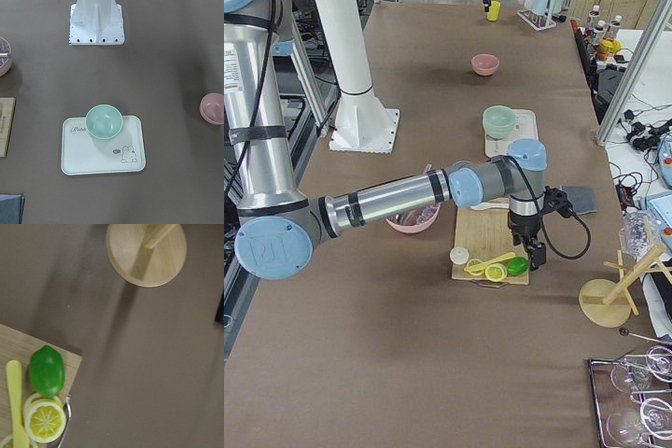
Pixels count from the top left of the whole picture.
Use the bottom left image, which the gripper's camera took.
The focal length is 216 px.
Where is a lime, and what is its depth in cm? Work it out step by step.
Pixel: (47, 371)
Endpoints: (46, 345), (46, 396)
Span in the image = 396 - 345 = 51 px
Real span ≈ 7.1 cm
Distance = focal length · real span / span in the image = 216 · 7.1 / 51 = 30.1 cm
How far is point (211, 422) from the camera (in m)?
0.391
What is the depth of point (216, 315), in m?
0.409
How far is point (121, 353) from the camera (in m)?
0.372
